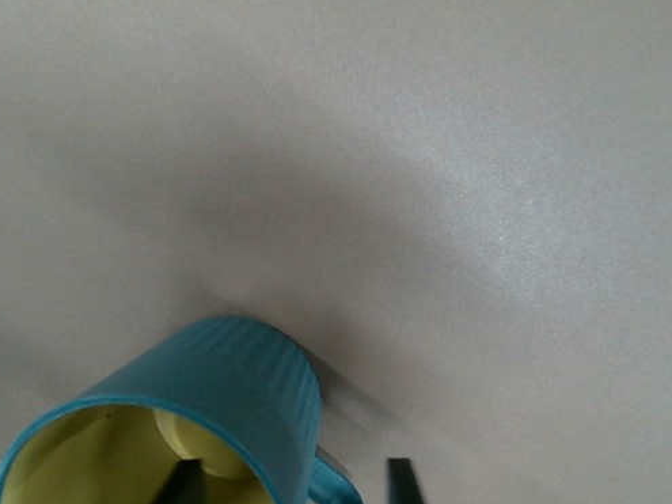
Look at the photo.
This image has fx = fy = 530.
Quick one: in the image, is the handle down or up from the cup?
1. up
2. down
-> 2.
Which sideways move, left or right, lines the gripper up with the cup?
1. right
2. left
-> 2.
Is your hand currently to the left of the handle?
1. No
2. Yes
-> 2.
